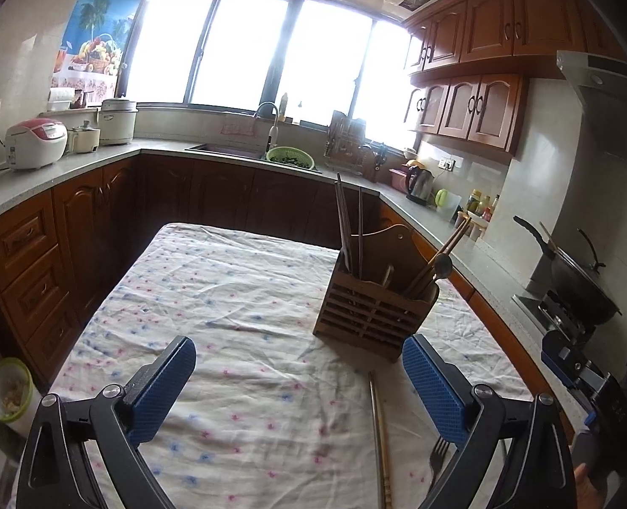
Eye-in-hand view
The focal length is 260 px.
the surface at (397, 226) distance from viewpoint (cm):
36.1
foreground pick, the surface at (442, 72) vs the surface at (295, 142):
surface at (442, 72)
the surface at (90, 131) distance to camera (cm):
84.5
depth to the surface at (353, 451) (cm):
22.3
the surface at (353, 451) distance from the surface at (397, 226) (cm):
29.9
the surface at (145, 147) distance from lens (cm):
119.8
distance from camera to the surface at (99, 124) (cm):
102.0
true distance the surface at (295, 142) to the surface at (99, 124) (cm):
136.3
